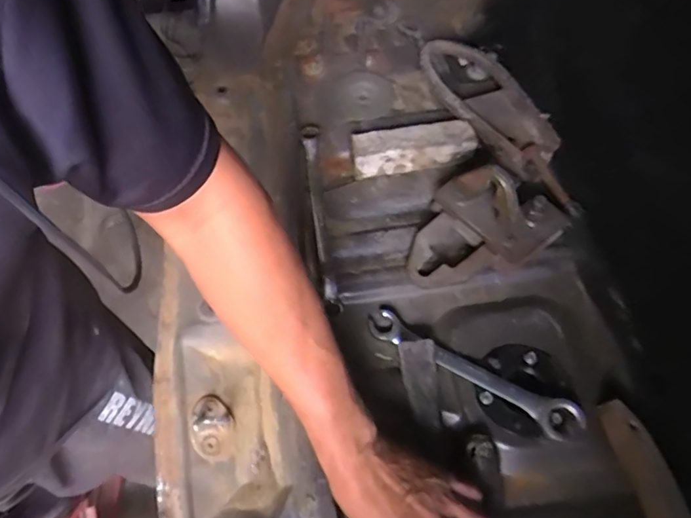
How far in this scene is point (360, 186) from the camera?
64.3 centimetres

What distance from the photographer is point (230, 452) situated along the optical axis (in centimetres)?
49.6

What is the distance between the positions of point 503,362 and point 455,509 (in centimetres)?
16.8

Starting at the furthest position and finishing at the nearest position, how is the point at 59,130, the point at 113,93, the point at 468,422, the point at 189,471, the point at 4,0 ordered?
the point at 468,422 > the point at 189,471 > the point at 113,93 > the point at 59,130 > the point at 4,0

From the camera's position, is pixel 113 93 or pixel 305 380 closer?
pixel 113 93

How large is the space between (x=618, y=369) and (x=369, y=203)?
306 mm

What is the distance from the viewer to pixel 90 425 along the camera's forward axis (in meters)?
0.474

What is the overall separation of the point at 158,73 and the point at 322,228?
35.9 cm

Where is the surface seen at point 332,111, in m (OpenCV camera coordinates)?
(-0.021, -0.199, 0.710)

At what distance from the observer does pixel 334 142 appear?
2.218 feet

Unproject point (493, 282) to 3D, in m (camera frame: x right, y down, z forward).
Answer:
(0.159, 0.027, 0.597)

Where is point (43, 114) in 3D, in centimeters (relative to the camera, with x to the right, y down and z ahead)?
(-13.6, -6.5, 21.8)

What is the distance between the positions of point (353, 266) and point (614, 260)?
0.277 metres

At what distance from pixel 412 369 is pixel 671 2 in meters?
0.513

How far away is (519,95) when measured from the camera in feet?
2.228

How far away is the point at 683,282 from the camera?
1.805 feet

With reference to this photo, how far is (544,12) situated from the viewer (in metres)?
0.684

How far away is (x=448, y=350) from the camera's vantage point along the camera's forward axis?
54.7 cm

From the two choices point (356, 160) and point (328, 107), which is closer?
point (356, 160)

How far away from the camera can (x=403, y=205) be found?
2.072 ft

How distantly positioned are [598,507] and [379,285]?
11.18 inches

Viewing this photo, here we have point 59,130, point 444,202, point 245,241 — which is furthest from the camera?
point 444,202

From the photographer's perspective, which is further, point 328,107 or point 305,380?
point 328,107
